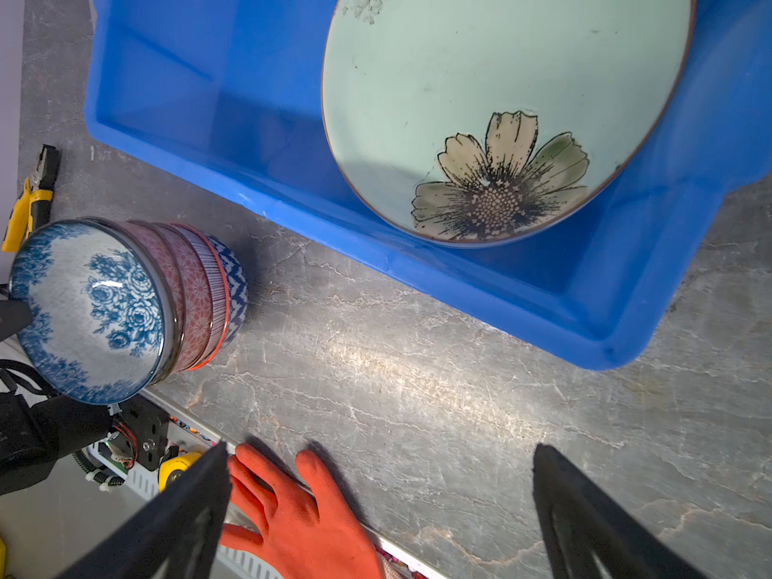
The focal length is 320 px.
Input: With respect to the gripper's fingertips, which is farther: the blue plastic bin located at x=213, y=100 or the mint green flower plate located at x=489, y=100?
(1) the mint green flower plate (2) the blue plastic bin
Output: (2) the blue plastic bin
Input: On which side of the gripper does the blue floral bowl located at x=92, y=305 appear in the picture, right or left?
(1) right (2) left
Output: (2) left
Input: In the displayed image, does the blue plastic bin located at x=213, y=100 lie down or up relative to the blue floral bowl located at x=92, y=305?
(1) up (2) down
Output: (1) up
